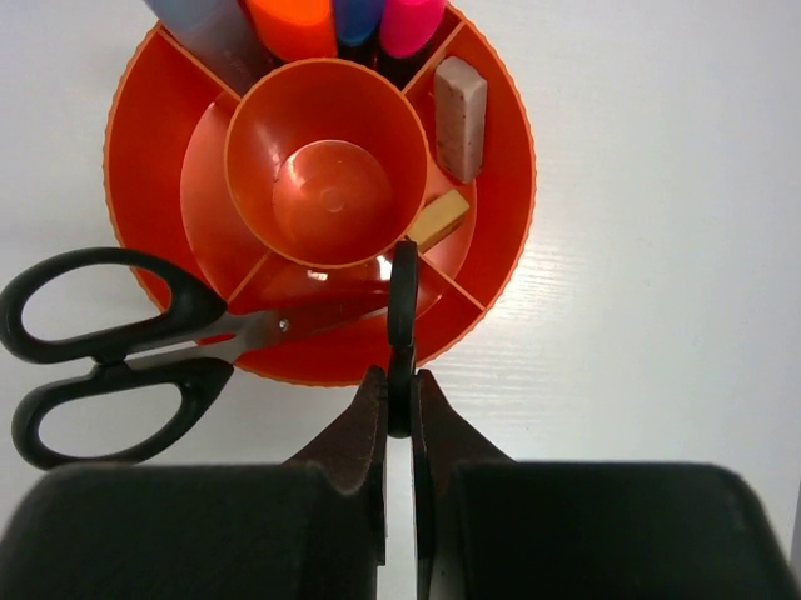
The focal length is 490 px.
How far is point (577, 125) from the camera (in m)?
0.274
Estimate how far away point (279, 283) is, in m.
0.192
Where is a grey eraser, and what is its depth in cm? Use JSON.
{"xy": [459, 88], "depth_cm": 17.9}
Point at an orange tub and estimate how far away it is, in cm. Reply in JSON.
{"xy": [193, 165], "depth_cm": 20.8}
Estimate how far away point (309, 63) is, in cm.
13.7
